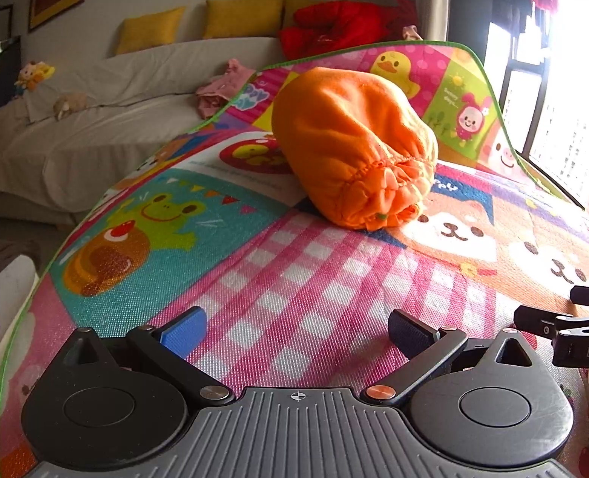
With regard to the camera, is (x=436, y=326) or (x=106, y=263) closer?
(x=436, y=326)

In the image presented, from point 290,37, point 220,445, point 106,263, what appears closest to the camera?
point 220,445

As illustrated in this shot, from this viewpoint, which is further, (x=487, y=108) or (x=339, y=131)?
(x=487, y=108)

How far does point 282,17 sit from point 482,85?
1027 millimetres

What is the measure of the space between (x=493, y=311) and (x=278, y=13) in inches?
56.79

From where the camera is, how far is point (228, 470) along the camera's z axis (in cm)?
3.7

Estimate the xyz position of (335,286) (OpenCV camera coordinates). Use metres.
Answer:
(0.027, 0.030, 0.179)

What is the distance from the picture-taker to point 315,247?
0.685 ft

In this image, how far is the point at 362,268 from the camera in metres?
0.194

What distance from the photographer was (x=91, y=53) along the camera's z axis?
3.733 ft

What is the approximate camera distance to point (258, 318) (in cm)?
15.8

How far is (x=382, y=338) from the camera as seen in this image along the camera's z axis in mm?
149

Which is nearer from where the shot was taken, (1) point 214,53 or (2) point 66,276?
(2) point 66,276

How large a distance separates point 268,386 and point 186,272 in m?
0.096

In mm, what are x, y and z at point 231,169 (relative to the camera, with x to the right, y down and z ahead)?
(-72, -80, 311)

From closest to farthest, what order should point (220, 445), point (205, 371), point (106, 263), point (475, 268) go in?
1. point (220, 445)
2. point (205, 371)
3. point (106, 263)
4. point (475, 268)

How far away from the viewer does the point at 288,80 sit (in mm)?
691

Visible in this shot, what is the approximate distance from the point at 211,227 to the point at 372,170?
0.133 m

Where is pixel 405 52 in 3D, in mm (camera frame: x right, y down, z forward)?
(251, -429, 506)

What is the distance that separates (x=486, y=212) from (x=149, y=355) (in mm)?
349

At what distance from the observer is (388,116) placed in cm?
24.2

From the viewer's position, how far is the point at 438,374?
71 mm

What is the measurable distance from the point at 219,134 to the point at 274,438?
20.66 inches
